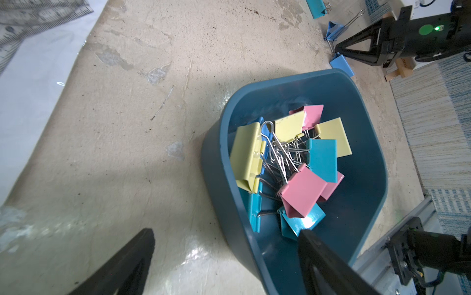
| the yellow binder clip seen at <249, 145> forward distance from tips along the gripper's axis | 6 cm |
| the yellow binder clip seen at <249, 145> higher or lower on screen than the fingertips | higher |
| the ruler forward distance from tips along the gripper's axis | 8 cm |
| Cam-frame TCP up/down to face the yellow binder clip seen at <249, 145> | up |
